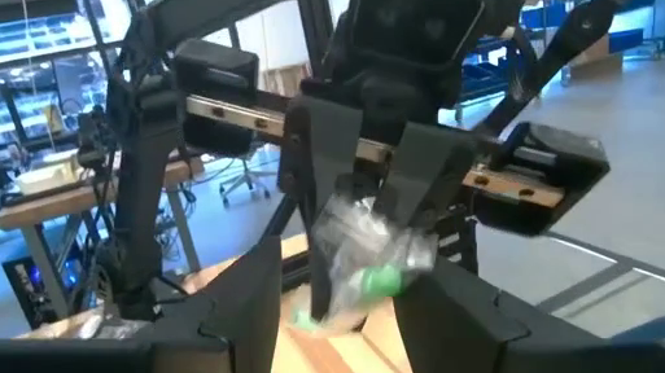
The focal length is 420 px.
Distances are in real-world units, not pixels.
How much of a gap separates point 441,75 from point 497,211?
7.4cm

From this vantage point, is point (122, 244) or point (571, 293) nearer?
point (122, 244)

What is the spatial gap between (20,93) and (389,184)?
3.750 metres

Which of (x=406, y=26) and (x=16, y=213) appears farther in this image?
(x=16, y=213)

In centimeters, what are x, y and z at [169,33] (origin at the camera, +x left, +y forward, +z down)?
(13.4, 33.3, -12.6)

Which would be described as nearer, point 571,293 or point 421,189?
point 421,189

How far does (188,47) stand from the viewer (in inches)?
6.87

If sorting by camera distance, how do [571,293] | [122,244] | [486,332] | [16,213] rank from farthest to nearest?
[571,293] → [16,213] → [122,244] → [486,332]

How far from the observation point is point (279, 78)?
4396mm

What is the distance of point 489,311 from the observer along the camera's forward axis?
2.71 inches

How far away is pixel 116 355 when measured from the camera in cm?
3.3

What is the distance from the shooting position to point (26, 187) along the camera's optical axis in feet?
5.716

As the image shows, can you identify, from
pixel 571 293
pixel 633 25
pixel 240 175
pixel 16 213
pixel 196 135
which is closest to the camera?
pixel 196 135

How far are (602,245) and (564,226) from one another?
258mm

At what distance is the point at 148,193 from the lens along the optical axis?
1.572 ft

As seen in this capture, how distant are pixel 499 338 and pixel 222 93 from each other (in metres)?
0.159

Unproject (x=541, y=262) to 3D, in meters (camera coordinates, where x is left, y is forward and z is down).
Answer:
(-1.011, 2.112, 0.368)

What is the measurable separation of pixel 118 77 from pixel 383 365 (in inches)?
16.29

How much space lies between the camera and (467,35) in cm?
16.0

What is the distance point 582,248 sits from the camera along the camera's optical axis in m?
2.167

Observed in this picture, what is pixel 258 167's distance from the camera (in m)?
4.014

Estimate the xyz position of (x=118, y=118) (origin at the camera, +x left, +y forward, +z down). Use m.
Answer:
(0.209, 0.394, -0.066)

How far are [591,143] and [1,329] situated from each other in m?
3.012
